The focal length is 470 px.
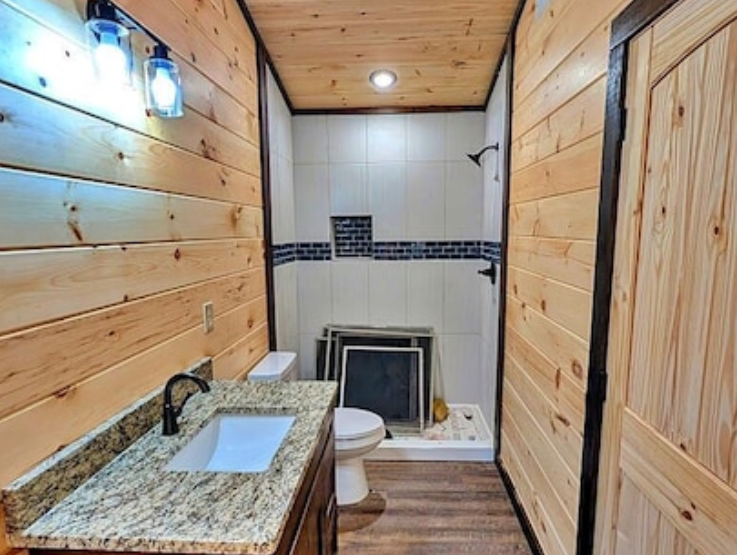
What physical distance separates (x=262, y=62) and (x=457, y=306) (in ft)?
6.69

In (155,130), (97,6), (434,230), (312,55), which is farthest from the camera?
(434,230)

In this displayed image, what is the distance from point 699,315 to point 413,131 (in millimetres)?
2704

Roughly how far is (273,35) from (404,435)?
249 cm

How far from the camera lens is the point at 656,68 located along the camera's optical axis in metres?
1.13

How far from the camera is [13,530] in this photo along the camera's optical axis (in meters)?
0.90

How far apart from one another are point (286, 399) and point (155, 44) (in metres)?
1.21

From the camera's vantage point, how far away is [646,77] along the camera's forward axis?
1.17m

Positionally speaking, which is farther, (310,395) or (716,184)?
(310,395)

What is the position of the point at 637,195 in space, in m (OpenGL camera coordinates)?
(0.69, 0.21, -1.19)

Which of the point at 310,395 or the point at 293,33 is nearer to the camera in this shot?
the point at 310,395

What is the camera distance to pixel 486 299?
10.6 ft

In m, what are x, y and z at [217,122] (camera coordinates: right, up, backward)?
(-0.62, 0.64, -2.02)

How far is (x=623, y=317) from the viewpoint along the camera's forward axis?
4.09 ft

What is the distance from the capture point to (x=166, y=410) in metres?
1.36

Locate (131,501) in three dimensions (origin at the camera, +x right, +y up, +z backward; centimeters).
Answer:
(-51, -49, -102)

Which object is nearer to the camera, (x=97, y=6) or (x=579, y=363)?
(x=97, y=6)

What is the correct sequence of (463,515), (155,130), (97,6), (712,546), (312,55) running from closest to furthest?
(712,546)
(97,6)
(155,130)
(463,515)
(312,55)

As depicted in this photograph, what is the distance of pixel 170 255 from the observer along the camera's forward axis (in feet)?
5.18

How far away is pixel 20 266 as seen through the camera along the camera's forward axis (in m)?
0.96

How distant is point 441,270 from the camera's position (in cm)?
348

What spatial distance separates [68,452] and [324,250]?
258 cm

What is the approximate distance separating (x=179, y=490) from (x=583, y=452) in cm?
118
